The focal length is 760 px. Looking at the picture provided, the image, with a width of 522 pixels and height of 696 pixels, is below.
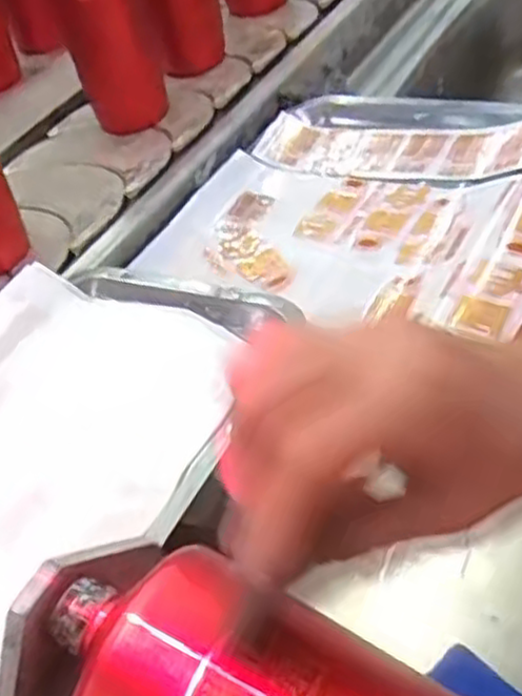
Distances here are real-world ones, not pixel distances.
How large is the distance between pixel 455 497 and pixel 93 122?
0.672 meters

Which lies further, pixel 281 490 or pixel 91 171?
pixel 91 171

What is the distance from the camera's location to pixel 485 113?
652mm

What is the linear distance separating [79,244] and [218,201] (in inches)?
4.90

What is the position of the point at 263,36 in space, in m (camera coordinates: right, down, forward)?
(0.003, -0.345, 0.846)

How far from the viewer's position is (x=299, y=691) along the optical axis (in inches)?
8.80

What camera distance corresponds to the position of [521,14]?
95.9cm

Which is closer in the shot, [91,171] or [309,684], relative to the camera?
[309,684]

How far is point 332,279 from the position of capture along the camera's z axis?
558 mm

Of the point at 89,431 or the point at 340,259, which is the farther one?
the point at 340,259

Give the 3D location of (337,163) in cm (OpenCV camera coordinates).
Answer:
(6.6, -16.1, 66.8)

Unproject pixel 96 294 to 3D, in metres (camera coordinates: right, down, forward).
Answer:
(-0.113, -0.036, 0.519)

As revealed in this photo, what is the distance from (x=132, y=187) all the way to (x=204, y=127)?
11.3cm

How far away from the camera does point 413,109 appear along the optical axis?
679mm

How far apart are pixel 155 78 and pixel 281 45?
151mm

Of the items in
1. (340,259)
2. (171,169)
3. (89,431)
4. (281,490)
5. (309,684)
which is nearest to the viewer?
(281,490)

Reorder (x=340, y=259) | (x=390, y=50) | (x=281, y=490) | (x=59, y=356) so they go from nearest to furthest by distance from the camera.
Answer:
(x=281, y=490) < (x=59, y=356) < (x=340, y=259) < (x=390, y=50)

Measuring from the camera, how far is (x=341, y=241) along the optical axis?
58.9cm

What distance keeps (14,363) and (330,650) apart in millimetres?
314

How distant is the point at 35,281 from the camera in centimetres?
52.4

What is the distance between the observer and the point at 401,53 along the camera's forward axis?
941 millimetres

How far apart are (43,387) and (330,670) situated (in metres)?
0.297

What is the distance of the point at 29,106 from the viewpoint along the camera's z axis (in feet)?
2.744
